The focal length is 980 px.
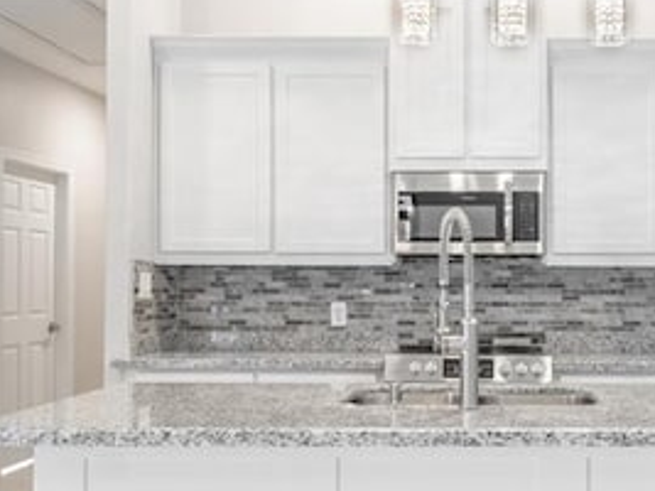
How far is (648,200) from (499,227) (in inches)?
29.6

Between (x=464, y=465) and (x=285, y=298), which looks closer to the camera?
(x=464, y=465)

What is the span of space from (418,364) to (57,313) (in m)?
3.95

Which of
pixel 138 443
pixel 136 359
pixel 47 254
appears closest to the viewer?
pixel 138 443

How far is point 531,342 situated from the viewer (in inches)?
196

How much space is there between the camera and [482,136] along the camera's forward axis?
469cm

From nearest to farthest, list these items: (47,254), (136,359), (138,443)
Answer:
(138,443)
(136,359)
(47,254)

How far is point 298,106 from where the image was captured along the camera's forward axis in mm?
4902

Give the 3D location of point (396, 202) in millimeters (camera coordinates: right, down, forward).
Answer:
(342, -208, 4783)

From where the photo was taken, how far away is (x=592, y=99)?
185 inches

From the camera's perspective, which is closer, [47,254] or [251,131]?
[251,131]

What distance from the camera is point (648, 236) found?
463cm

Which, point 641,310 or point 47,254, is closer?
point 641,310

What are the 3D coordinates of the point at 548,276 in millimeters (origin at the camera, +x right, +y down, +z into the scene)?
(1164, 161, 5038)

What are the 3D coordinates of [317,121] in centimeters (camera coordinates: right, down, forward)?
(-4, -61, 489)

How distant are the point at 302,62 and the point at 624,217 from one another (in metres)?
1.75

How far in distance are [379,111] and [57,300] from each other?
332 cm

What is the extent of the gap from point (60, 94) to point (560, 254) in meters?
4.08

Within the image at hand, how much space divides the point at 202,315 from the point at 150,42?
1.42 meters

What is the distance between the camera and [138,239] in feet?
15.7

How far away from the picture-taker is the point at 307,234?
4.89 meters

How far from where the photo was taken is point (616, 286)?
4980mm

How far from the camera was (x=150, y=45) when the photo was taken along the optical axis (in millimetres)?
4939
